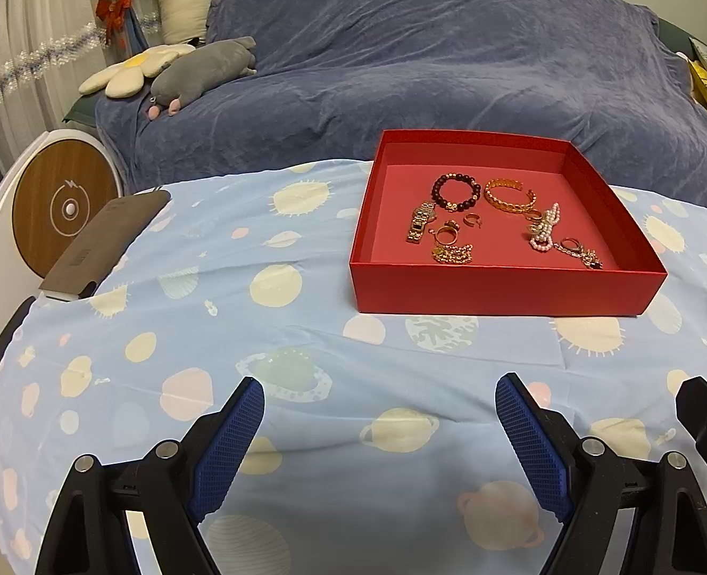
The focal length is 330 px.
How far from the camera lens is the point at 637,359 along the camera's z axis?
0.18 meters

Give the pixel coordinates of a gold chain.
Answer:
[452, 254]

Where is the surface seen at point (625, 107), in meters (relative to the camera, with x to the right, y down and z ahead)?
(0.770, -0.536, 0.600)

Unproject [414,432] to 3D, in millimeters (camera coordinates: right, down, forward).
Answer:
(34, 84, 176)

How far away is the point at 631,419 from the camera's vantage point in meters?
0.15

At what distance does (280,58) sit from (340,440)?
134.5cm

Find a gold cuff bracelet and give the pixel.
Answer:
(510, 195)

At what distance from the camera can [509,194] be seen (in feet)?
1.08

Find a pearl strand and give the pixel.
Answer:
(546,229)

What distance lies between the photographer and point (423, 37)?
86.1 centimetres

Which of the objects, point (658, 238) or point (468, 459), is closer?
point (468, 459)

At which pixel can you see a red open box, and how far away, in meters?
(502,290), 0.203 meters

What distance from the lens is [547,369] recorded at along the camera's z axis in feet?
0.61

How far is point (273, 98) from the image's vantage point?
2.544 ft

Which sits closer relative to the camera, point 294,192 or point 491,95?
point 294,192

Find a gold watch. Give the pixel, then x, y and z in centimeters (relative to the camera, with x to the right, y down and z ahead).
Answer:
(421, 222), at (6.1, -6.0, 29.3)

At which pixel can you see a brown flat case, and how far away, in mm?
(106, 245), 345 mm

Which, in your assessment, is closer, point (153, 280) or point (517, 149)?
point (153, 280)

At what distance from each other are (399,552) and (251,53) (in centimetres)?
148.7

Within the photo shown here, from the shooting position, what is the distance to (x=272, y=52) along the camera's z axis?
1.07m

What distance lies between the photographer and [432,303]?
223 millimetres

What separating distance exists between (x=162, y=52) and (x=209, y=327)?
4.156 ft

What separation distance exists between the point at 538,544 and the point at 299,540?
13.1 cm
